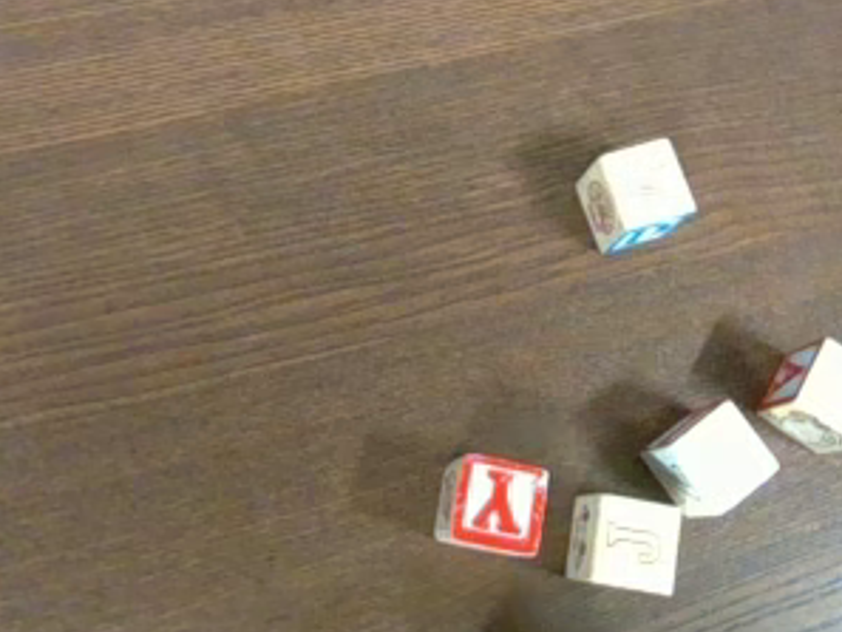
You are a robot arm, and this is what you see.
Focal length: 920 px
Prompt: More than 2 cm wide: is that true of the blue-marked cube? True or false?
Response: true

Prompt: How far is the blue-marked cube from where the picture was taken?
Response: around 34.3 cm

